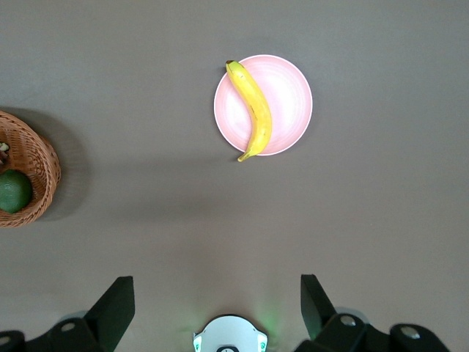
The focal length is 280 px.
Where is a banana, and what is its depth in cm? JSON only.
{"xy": [253, 97], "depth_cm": 54.3}
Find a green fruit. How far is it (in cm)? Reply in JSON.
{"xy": [15, 183], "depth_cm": 56.4}
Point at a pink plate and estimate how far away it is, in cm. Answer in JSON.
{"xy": [282, 82], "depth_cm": 57.0}
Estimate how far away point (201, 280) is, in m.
0.69
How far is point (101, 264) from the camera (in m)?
0.69
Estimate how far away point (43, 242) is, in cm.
67.3
